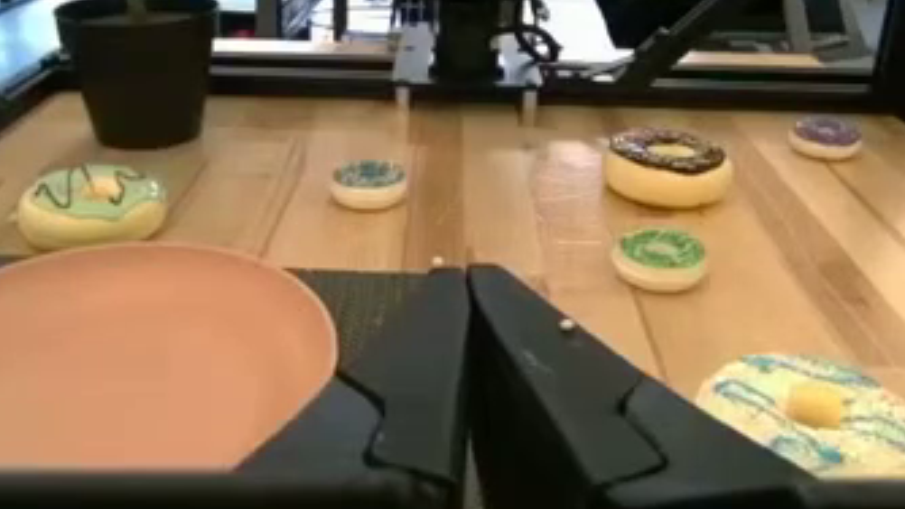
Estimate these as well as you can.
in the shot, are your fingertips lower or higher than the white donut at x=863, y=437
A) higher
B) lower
A) higher
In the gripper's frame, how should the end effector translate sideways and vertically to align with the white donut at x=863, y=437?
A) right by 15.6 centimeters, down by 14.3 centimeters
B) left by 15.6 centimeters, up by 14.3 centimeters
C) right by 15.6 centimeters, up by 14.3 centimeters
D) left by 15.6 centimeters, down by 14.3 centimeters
A) right by 15.6 centimeters, down by 14.3 centimeters
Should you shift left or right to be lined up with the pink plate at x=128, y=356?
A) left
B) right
A) left
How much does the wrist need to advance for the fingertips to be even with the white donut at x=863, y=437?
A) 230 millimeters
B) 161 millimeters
B) 161 millimeters
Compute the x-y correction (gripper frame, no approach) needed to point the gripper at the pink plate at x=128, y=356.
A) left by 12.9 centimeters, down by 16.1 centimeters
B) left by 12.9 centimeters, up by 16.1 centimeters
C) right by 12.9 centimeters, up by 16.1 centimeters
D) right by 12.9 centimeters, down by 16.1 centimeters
A) left by 12.9 centimeters, down by 16.1 centimeters
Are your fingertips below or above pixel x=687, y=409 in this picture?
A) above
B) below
A) above
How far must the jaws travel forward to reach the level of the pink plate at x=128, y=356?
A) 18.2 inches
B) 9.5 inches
B) 9.5 inches
